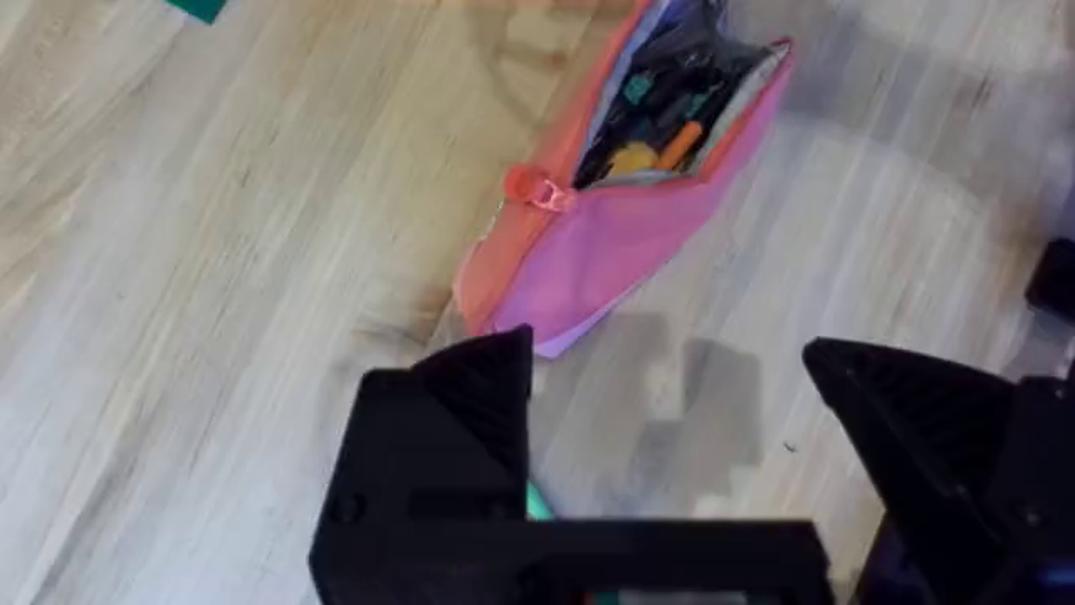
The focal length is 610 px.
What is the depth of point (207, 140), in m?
0.38
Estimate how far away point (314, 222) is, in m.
0.37
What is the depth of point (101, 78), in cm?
37.8
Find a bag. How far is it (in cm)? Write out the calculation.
Position in the image: (588, 229)
Opposite edges: (554, 129), (690, 233)
Size in the image = sqrt((690 - 554)^2 + (233 - 129)^2) = 171 px
True size ≈ 8.6 cm
Depth = focal length * true size / size in the image = 610 * 8.6 / 171 = 30.7 cm
